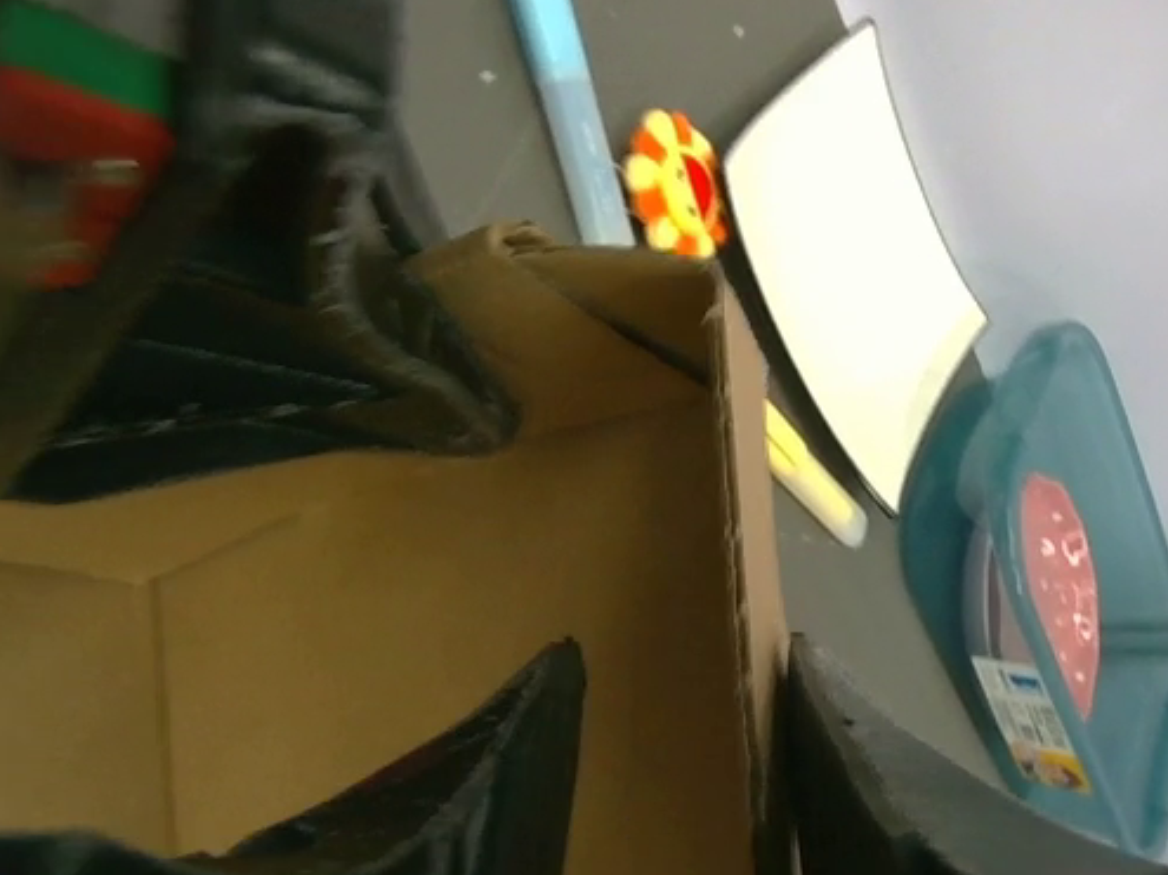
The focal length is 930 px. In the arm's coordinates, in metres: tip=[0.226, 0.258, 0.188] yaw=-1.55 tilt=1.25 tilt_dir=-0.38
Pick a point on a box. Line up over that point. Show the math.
Box: pixel (194, 659)
Spot straight below the gripper: (488, 660)
Error right in the image: about -0.026 m
Error up in the image: about 0.001 m
Image right, in the arm's axes = (cos(yaw), sin(yaw)) = (cos(-1.55), sin(-1.55)) = (0.021, -1.000)
Image up, in the arm's axes = (-sin(yaw), cos(yaw)) = (1.000, 0.021)
Move = error right * image right + error up * image up = -0.026 * (0.021, -1.000) + 0.001 * (1.000, 0.021) = (0.000, 0.026) m
New position = tip + move = (0.226, 0.258) + (0.000, 0.026) = (0.226, 0.284) m
Distance to move = sqrt(0.000^2 + 0.026^2) = 0.026 m
Lined up before moving (within 0.02 m)? 0.026 >= 0.02, so no
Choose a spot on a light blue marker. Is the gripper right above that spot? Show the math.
Light blue marker: pixel (588, 166)
Spot straight below the gripper: (488, 660)
Error right in the image: about 0.114 m
Error up in the image: about 0.203 m
Image right, in the arm's axes = (cos(yaw), sin(yaw)) = (cos(-1.55), sin(-1.55)) = (0.021, -1.000)
Image up, in the arm's axes = (-sin(yaw), cos(yaw)) = (1.000, 0.021)
Move = error right * image right + error up * image up = 0.114 * (0.021, -1.000) + 0.203 * (1.000, 0.021) = (0.205, -0.110) m
New position = tip + move = (0.226, 0.258) + (0.205, -0.110) = (0.431, 0.148) m
Distance to move = sqrt(0.205^2 + (-0.110)^2) = 0.233 m
Lined up (within 0.02 m)? 0.233 >= 0.02, so no
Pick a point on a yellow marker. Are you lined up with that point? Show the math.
Yellow marker: pixel (808, 482)
Spot straight below the gripper: (488, 660)
Error right in the image: about 0.274 m
Error up in the image: about 0.103 m
Image right, in the arm's axes = (cos(yaw), sin(yaw)) = (cos(-1.55), sin(-1.55)) = (0.021, -1.000)
Image up, in the arm's axes = (-sin(yaw), cos(yaw)) = (1.000, 0.021)
Move = error right * image right + error up * image up = 0.274 * (0.021, -1.000) + 0.103 * (1.000, 0.021) = (0.109, -0.272) m
New position = tip + move = (0.226, 0.258) + (0.109, -0.272) = (0.335, -0.014) m
Distance to move = sqrt(0.109^2 + (-0.272)^2) = 0.293 m
Lined up (within 0.02 m)? 0.293 >= 0.02, so no
